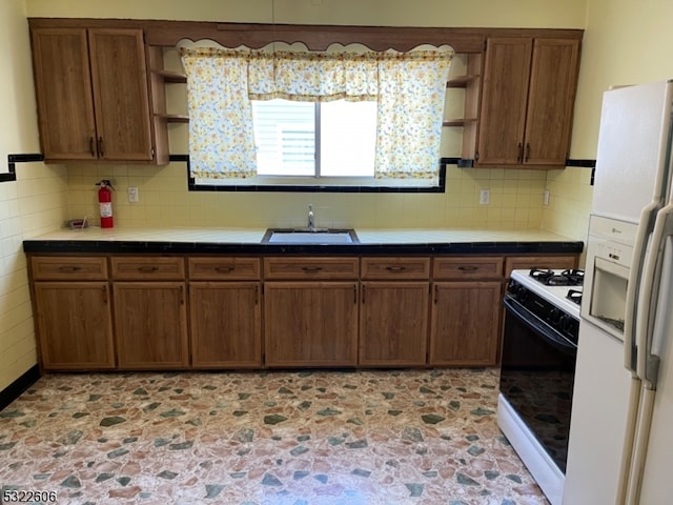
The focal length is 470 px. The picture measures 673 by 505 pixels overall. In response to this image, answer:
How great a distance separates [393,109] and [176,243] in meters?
1.84

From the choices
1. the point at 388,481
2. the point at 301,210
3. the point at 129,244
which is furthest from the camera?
the point at 301,210

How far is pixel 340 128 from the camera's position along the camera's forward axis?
12.0 feet

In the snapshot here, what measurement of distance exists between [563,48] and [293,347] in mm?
2738

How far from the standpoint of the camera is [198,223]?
3639 mm

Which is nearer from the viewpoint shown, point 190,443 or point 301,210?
point 190,443

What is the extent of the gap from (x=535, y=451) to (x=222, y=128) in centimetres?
286

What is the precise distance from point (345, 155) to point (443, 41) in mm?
1054

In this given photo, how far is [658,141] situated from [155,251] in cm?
270

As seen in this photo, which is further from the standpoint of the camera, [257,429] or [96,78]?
[96,78]

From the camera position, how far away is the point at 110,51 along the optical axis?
311cm

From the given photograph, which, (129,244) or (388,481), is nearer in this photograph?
(388,481)

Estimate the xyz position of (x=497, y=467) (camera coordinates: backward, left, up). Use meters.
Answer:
(-2.33, -0.79, -1.05)

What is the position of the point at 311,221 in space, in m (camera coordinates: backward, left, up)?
(-3.60, 0.19, 0.24)

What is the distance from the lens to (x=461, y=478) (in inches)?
88.6

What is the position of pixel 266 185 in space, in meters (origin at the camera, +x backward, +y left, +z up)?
(-3.64, 0.54, 0.51)

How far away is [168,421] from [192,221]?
1530 mm

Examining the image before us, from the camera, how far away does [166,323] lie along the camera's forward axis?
124 inches

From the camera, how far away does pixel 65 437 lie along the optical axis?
2.53 metres

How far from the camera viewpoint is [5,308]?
2.83 m

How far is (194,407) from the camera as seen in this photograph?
2836 mm

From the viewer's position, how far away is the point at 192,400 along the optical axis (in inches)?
115

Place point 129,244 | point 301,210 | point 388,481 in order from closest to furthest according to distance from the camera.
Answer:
point 388,481
point 129,244
point 301,210
